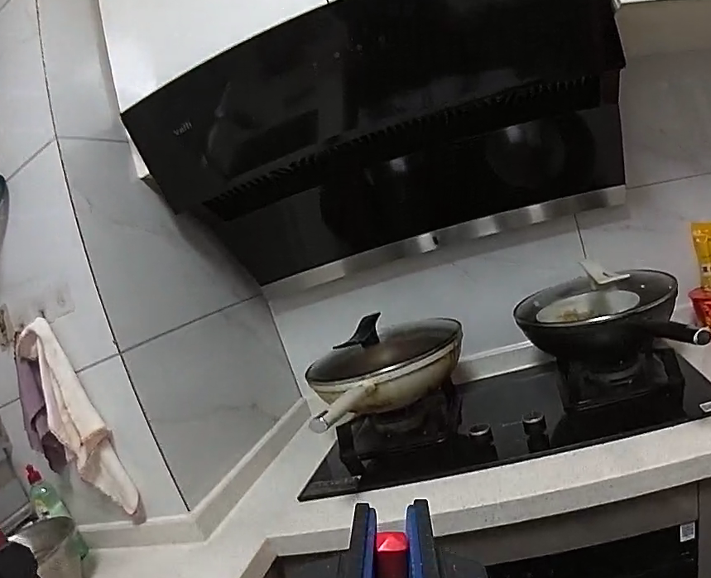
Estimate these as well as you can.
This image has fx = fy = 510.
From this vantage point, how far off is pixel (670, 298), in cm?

Approximately 76.6 cm.

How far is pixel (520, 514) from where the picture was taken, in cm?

About 63.7 cm from the camera.

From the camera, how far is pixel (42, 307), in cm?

82.3 cm from the camera.

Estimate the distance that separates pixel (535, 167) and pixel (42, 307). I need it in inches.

roughly 39.4 in

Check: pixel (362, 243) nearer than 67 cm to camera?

no

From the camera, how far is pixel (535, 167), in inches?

Its depth is about 40.0 in.

